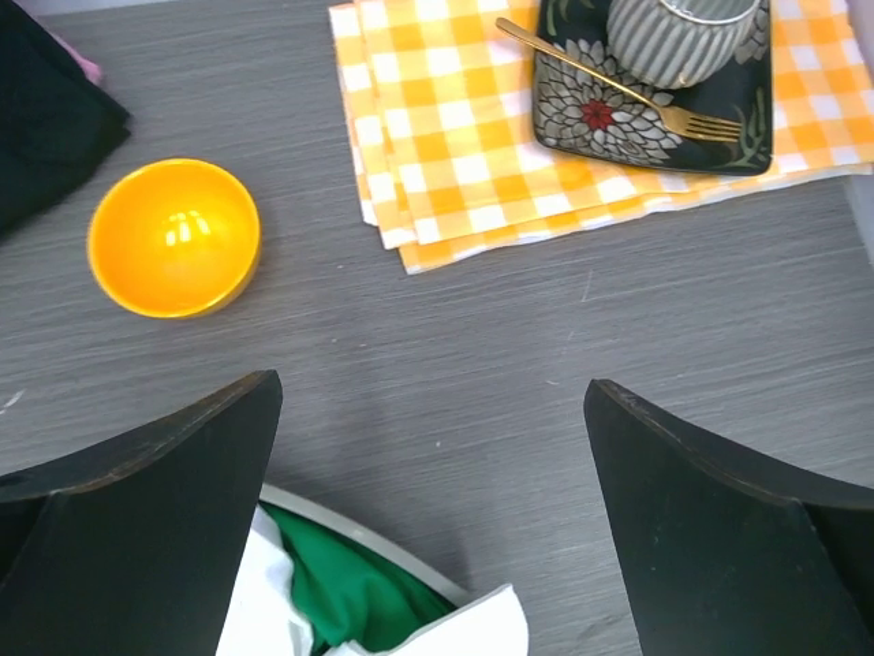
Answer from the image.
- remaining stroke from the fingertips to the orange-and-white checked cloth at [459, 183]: 27.2 cm
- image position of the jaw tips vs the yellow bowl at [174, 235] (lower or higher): Lower
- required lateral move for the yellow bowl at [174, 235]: Left
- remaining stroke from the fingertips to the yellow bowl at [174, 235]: 21.5 cm
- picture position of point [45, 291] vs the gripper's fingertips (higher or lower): Higher
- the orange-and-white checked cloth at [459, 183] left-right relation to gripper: Right
